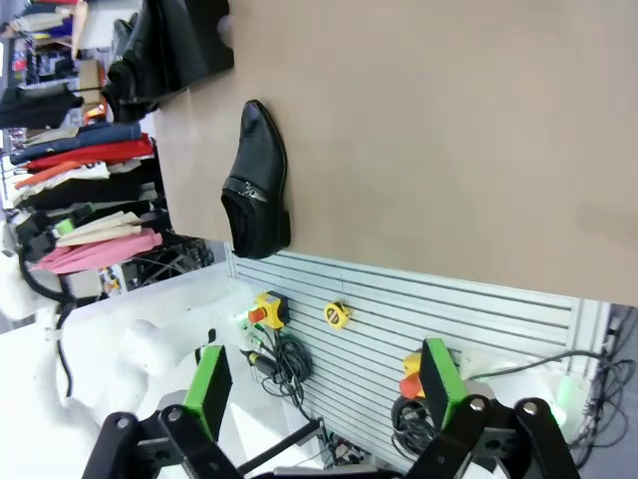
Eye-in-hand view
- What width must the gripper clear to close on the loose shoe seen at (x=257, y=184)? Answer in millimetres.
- 105 millimetres
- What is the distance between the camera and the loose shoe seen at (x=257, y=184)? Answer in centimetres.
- 58.3 centimetres
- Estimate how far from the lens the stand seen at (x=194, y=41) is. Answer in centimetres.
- 58.1 centimetres
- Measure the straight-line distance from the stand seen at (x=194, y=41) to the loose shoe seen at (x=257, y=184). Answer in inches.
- 12.5 inches
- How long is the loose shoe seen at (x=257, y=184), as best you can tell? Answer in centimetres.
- 27.8 centimetres
